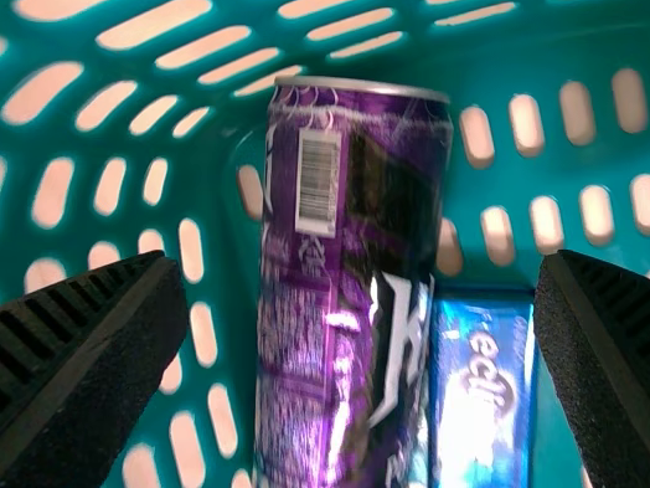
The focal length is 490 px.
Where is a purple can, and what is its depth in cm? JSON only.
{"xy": [333, 304], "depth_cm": 13.5}
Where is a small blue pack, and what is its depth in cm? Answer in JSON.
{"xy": [481, 391], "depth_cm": 16.8}
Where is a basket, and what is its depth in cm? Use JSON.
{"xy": [618, 44], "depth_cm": 16.3}
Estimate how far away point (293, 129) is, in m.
0.13
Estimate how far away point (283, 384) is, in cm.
14.4
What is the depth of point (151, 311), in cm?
9.8
